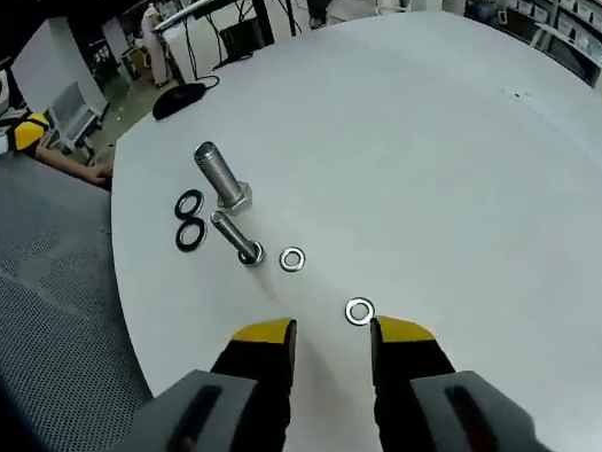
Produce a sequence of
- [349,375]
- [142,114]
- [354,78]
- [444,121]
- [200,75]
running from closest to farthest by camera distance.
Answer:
[349,375]
[444,121]
[354,78]
[200,75]
[142,114]

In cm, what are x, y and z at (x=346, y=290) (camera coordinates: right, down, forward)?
(3.1, 4.4, 15.9)

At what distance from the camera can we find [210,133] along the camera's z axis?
0.953 ft

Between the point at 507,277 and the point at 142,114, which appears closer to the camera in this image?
the point at 507,277

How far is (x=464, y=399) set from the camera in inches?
1.54

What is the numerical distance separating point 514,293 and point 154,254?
1.044 feet

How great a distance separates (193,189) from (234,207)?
7.1cm

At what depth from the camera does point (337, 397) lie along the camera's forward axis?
125mm

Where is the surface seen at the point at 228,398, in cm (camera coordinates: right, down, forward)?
(-2.3, 5.2, 5.7)

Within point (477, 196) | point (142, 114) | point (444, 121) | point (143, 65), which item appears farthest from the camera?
point (143, 65)

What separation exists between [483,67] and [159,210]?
56.7 centimetres

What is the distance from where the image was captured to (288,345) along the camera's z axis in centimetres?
9.1

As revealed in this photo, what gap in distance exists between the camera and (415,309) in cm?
14.2

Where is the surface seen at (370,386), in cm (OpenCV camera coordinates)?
(4.1, 10.2, 12.4)

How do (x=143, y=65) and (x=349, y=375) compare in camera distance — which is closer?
(x=349, y=375)

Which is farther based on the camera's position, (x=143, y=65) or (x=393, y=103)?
(x=143, y=65)

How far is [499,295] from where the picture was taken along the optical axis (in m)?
0.128

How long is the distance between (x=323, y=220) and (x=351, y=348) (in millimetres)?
98

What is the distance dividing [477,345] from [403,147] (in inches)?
7.36

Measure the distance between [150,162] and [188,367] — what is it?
279mm

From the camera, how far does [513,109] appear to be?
214 millimetres

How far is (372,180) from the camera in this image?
0.653ft

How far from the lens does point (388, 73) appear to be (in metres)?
0.290
